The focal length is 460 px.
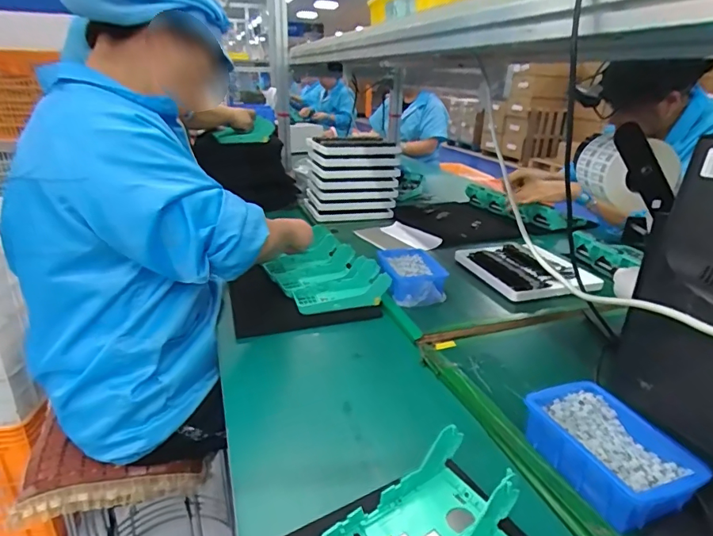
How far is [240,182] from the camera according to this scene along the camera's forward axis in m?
1.421

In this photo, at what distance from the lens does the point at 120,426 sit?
0.692 meters

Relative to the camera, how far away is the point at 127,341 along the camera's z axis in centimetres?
68.1

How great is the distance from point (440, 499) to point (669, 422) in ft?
0.772

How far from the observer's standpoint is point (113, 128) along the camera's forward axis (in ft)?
2.015

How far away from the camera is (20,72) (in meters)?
2.103

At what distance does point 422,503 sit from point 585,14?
47.4 cm

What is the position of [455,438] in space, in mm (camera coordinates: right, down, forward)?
(102, 175, 475)

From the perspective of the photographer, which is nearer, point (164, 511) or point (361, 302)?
point (361, 302)

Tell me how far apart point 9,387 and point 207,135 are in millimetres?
817

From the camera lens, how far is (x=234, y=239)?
2.273 feet

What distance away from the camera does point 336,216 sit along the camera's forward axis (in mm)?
1309

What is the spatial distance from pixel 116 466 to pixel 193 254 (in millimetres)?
395

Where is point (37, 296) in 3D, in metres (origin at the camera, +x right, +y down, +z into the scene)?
(-0.457, 0.041, 0.664)

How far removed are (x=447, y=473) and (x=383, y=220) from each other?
3.023ft

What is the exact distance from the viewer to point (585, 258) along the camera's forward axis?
1.030 m

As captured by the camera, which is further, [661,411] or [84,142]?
[84,142]

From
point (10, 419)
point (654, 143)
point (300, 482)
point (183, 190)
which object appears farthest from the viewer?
point (10, 419)

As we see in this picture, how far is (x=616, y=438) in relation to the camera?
0.484 meters

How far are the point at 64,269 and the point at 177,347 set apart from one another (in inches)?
7.67

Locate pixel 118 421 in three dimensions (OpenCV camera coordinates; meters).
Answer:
(-0.354, 0.228, 0.689)

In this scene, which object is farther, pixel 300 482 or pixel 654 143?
pixel 300 482

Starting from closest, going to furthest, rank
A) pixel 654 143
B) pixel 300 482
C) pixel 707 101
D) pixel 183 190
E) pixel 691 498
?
pixel 691 498
pixel 654 143
pixel 183 190
pixel 300 482
pixel 707 101
